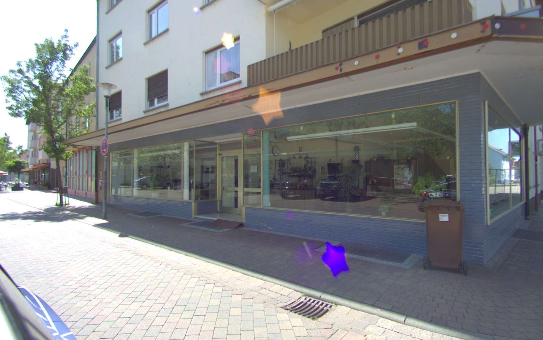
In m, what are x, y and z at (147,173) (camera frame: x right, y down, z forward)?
(-6.67, 0.25, 15.68)

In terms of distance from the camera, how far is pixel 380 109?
568 centimetres

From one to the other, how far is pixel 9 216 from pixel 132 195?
427 cm

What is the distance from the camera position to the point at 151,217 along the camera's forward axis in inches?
404

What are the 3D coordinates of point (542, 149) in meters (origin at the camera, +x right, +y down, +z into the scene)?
(11.21, -0.76, 11.48)

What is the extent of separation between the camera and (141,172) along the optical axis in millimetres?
15406

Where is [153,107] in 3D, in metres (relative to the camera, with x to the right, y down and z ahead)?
(-4.70, -2.49, 11.69)

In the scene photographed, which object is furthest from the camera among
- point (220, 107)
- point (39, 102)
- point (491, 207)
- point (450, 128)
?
point (39, 102)

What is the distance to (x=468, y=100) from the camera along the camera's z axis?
472 cm

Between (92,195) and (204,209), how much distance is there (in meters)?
12.1

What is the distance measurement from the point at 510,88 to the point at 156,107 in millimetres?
10853

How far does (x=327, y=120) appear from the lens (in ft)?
21.0

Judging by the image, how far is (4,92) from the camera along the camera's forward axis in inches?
535

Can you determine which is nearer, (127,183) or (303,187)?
(303,187)

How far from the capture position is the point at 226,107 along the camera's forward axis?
7.03 metres

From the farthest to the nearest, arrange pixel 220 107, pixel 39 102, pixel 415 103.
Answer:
1. pixel 39 102
2. pixel 220 107
3. pixel 415 103

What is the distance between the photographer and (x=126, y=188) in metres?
14.0

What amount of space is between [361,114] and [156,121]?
5955 mm

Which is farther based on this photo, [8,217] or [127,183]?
[127,183]

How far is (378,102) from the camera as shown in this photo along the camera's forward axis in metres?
5.69

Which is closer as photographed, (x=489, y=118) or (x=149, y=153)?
(x=489, y=118)

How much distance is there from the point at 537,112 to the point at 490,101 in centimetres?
479

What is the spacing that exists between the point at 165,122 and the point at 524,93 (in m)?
9.06
